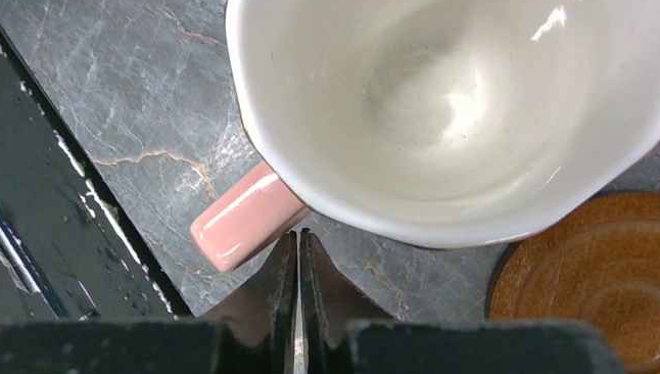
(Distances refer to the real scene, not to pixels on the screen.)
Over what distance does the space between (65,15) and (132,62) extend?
0.048m

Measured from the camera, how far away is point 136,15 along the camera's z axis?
22.0 cm

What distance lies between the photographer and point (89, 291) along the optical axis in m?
0.233

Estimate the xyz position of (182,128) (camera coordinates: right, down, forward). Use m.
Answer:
(-0.075, -0.030, 0.220)

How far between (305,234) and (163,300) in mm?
126

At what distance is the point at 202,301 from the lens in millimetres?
223

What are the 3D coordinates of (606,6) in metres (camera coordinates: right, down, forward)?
(0.051, -0.034, 0.085)

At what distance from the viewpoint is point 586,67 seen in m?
0.090

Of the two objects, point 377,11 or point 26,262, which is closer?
point 377,11

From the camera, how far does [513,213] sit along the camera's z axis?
85 mm

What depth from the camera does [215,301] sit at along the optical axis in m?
0.222

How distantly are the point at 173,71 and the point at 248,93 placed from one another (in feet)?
0.496

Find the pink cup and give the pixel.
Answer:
(475, 79)

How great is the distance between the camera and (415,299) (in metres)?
0.206

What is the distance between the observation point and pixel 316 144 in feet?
0.323

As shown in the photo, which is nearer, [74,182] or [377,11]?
[377,11]

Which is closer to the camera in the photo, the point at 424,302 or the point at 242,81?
the point at 242,81

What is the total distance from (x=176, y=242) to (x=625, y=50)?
20.1cm
